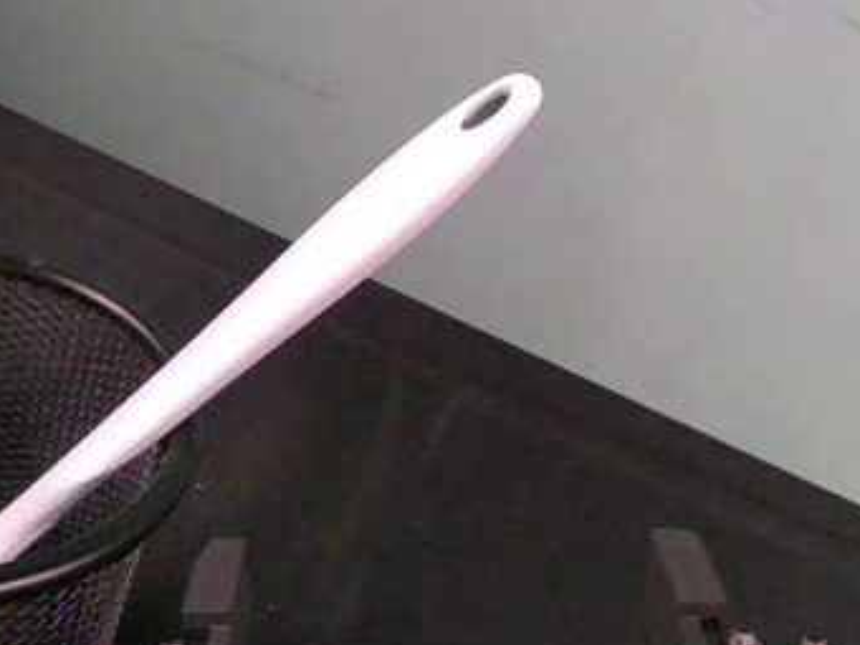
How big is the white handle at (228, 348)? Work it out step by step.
Real span: about 12.7 cm
Opposite edges: (4, 545), (535, 80)
Span in pixels = sqrt((535 - 4)^2 + (545 - 80)^2) = 706 px
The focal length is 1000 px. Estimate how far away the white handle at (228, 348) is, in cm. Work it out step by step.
Distance = focal length * real span / span in pixels = 1000 * 12.7 / 706 = 18.0 cm
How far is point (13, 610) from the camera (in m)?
0.15
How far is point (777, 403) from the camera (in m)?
0.73
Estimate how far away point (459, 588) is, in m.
0.30
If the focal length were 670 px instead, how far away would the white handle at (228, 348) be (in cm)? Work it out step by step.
Distance = focal length * real span / span in pixels = 670 * 12.7 / 706 = 12.1 cm
